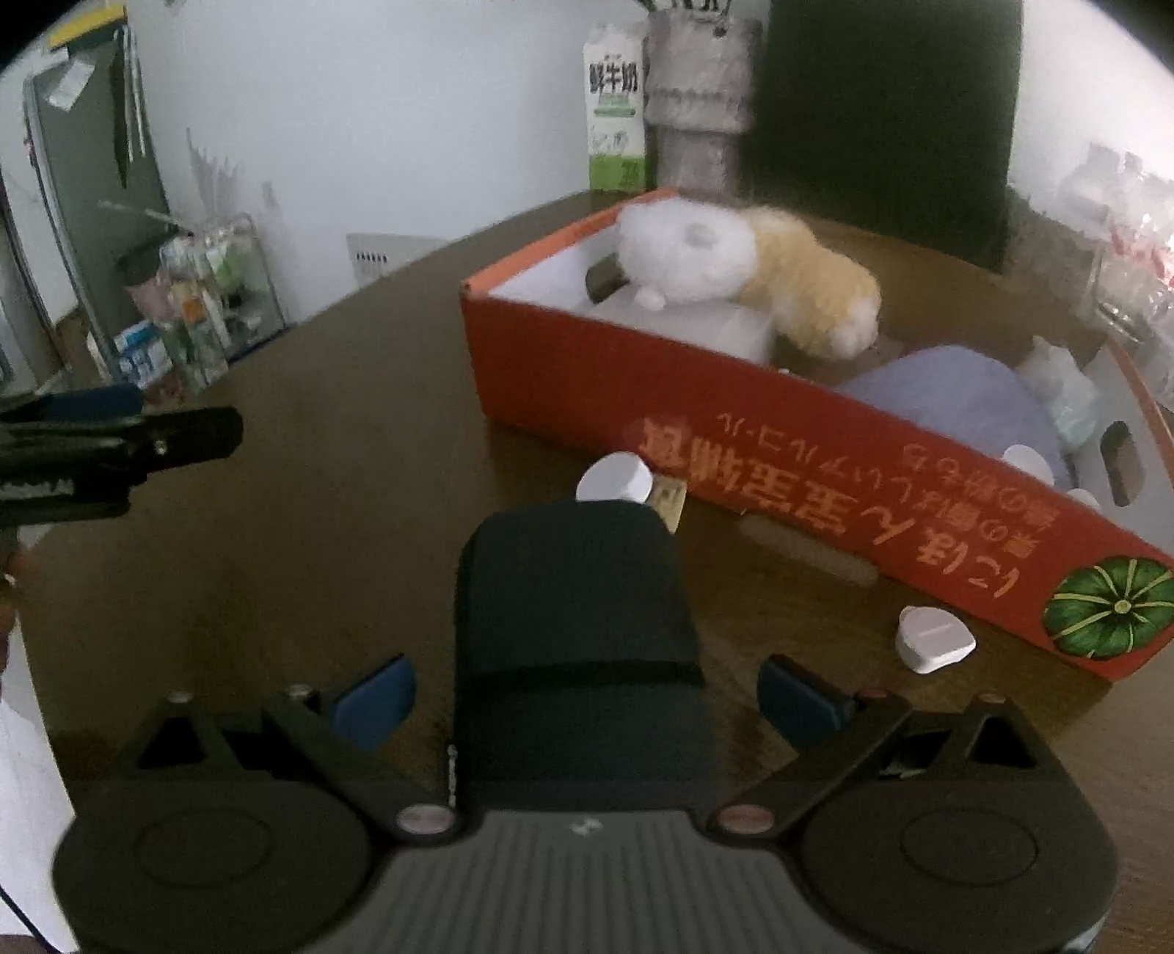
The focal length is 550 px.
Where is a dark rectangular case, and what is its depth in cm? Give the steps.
Position in the image: (580, 632)
Opposite edges: (455, 657), (698, 653)
Apparent size = √((698 - 455)² + (657 - 653)²) = 243 px
Physical size ≈ 6.2 cm
Distance from the camera = focal length × physical size / apparent size = 550 × 6.2 / 243 = 14.0 cm
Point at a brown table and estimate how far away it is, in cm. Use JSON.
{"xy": [309, 478], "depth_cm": 25.1}
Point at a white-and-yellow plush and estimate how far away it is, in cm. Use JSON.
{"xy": [734, 272], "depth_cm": 23.3}
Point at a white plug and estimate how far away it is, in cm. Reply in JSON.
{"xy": [934, 641], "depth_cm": 15.7}
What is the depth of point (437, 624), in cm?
19.1
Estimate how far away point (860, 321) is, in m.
0.221
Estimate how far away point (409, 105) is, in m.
0.739
